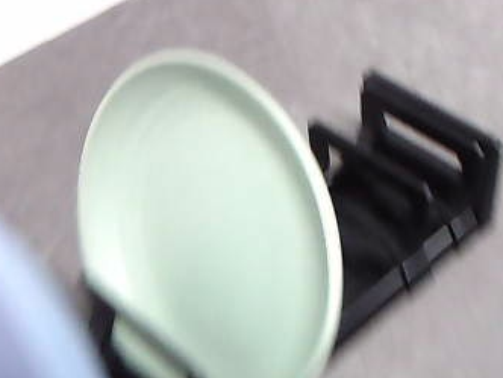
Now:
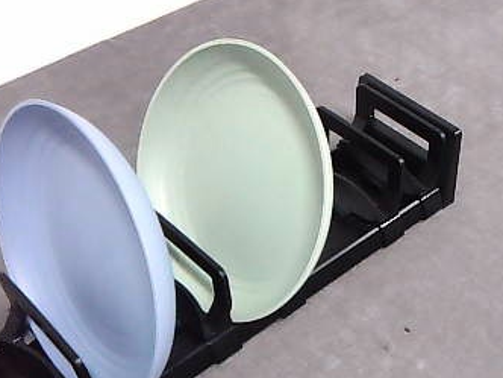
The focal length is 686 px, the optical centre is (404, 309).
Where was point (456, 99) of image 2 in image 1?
[484, 87]
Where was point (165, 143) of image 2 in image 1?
[113, 188]
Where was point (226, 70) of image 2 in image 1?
[178, 94]
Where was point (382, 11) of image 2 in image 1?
out of view
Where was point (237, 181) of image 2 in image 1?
[209, 236]
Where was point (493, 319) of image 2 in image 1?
out of view
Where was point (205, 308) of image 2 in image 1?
out of view
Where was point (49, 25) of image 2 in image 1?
out of view
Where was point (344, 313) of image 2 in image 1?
out of view
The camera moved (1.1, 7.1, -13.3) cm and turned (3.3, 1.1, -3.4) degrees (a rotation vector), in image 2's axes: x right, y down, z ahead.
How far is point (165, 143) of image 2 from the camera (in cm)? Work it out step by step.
Match in image 1: (113, 188)
Lens distortion: small
Without the rotation = (113, 188) rotated by (-3.3, -1.1, 3.4) degrees = (107, 210)
Disparity in y = 210 - 143 = 67 px
Pixels from centre = 210 - 309 = -99 px
Depth = (focal length · move down - pixels from centre · move ahead) / disparity = (686 · 7.1 - (-99) · (-13.3)) / 67 = (4870.6 - 1316.7) / 67 = 3553.9 / 67 = 53.0 cm
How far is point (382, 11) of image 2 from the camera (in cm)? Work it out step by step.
Match in image 1: out of view, so can't triangulate
Estimated depth ≈ 85.8 cm
